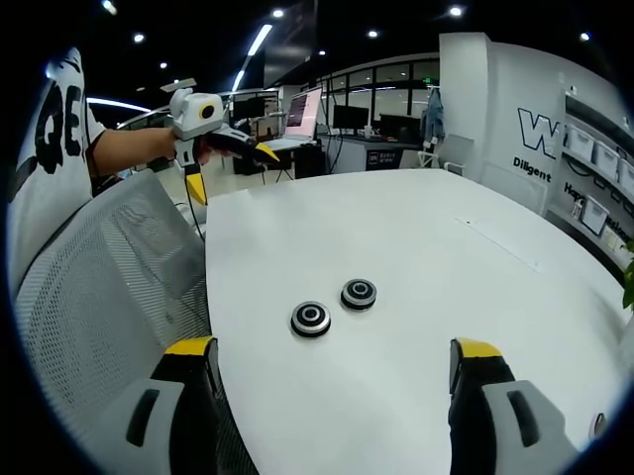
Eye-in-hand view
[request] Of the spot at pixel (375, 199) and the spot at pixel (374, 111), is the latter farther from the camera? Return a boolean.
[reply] True
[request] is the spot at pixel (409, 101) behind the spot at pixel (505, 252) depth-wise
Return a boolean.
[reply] True
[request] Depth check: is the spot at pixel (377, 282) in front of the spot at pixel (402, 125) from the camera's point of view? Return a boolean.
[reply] True
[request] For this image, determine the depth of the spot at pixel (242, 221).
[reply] 0.447 m.
